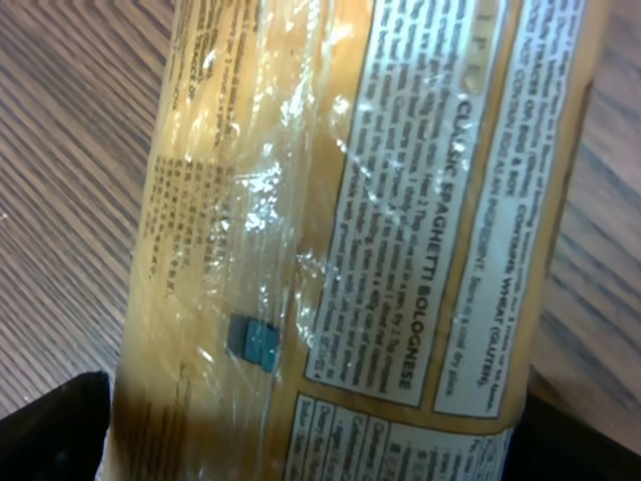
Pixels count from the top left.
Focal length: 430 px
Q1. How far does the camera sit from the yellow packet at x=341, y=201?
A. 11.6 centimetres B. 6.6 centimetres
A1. B. 6.6 centimetres

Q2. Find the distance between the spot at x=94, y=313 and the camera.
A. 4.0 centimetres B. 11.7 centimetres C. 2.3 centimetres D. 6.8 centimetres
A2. B. 11.7 centimetres

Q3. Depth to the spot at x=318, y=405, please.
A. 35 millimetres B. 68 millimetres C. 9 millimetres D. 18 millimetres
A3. B. 68 millimetres

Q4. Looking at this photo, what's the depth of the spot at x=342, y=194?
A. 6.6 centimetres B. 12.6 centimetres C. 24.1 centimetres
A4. A. 6.6 centimetres

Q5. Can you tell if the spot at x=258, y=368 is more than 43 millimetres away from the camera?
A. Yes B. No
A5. A. Yes

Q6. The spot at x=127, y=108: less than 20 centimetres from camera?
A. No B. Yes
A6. B. Yes

